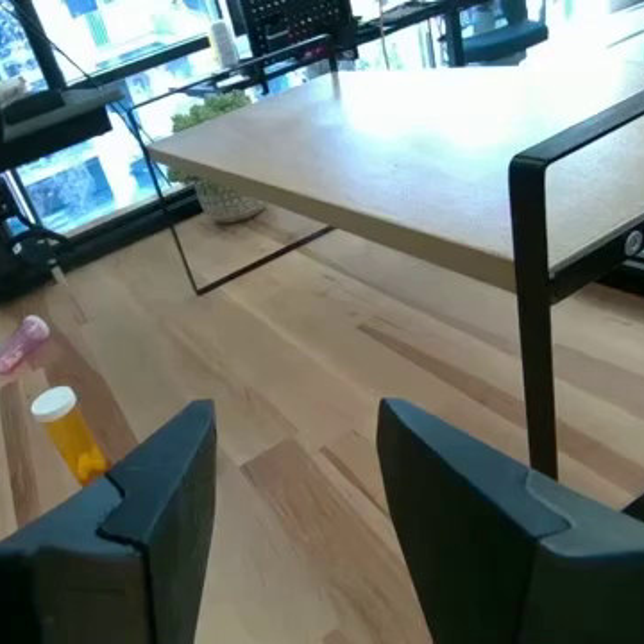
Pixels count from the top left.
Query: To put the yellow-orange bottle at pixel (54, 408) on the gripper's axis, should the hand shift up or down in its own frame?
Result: down
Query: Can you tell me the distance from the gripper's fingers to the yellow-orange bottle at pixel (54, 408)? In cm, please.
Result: 26.8 cm
